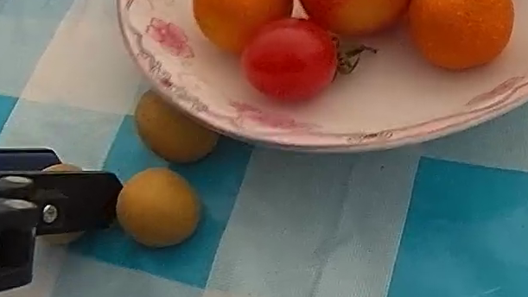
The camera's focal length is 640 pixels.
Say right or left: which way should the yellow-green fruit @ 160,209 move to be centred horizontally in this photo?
Right

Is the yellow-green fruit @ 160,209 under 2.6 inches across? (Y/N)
Y

